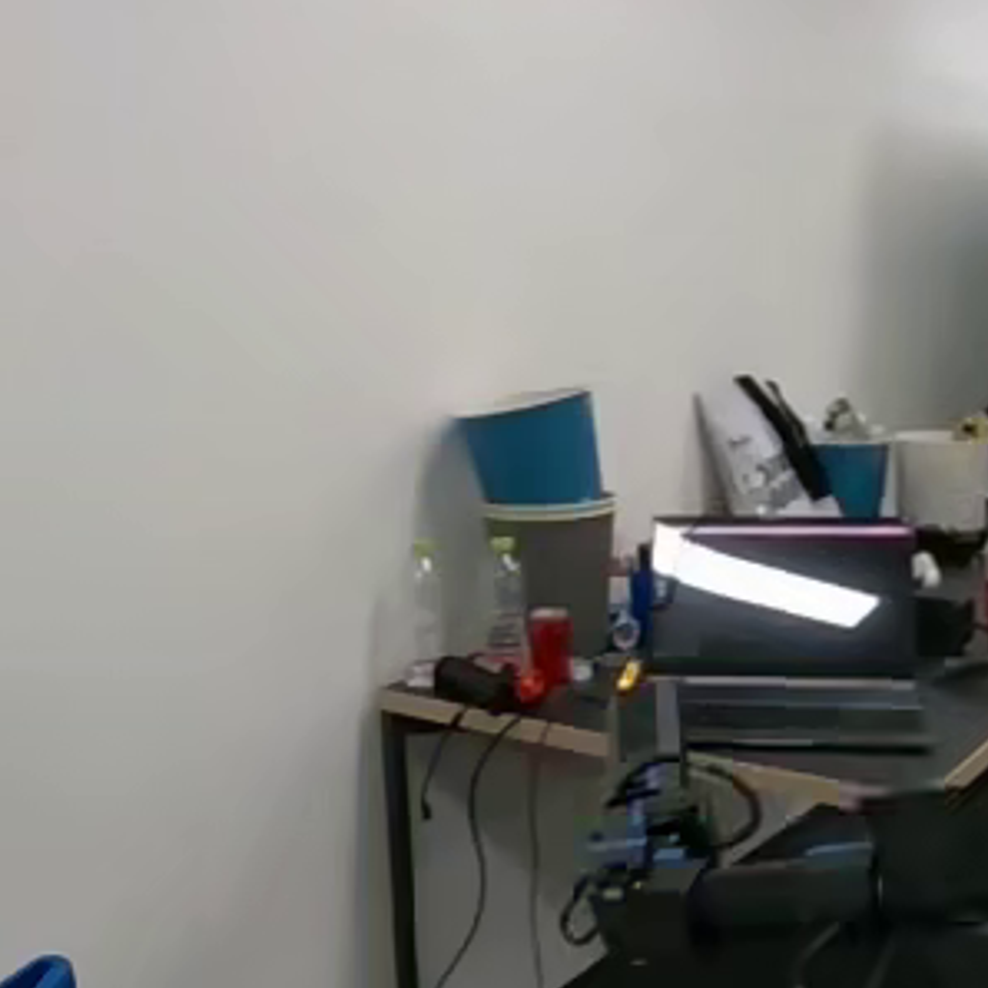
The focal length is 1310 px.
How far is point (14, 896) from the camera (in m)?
1.423
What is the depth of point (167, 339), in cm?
150.5
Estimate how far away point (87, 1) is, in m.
1.390
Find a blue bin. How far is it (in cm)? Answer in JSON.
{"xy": [542, 445], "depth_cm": 183.3}
